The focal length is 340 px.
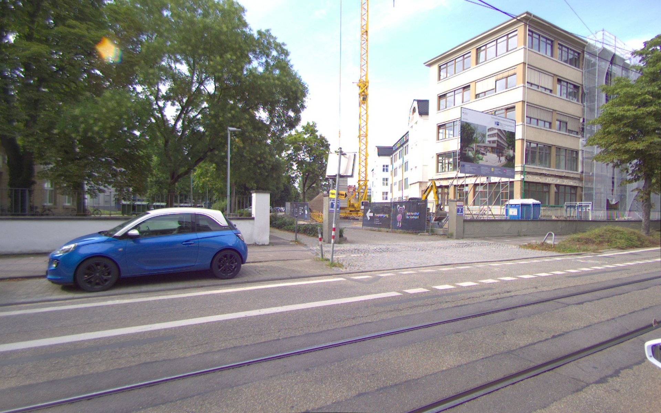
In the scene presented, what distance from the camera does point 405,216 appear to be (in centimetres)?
2108

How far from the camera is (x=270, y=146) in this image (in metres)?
22.7

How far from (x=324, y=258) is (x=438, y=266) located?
315 cm

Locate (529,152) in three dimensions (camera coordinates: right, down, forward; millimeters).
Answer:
(25224, -6954, 43507)

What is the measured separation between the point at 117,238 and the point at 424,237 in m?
13.1

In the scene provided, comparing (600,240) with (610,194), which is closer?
(600,240)

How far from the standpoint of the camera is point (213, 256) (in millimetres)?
7217

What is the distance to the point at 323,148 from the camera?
140 feet

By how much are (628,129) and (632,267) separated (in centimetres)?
1312

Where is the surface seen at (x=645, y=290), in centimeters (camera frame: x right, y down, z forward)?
(596, 149, 646)

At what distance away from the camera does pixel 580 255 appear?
39.7 feet

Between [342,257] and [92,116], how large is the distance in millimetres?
12983

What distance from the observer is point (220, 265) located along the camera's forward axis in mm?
7356

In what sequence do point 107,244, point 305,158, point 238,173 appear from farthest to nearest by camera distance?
point 305,158 → point 238,173 → point 107,244

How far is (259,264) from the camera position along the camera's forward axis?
28.7ft

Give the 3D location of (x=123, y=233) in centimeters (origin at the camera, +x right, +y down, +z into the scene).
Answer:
(-393, 43, 636)

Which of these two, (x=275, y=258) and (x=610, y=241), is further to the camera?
(x=610, y=241)

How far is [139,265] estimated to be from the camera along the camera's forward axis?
6518 mm

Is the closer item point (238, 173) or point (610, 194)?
point (238, 173)

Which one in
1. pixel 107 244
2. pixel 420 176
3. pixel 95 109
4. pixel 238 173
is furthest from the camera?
pixel 420 176

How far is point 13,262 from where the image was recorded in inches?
312

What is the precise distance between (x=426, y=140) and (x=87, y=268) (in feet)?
149

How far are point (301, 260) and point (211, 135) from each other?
1140 cm
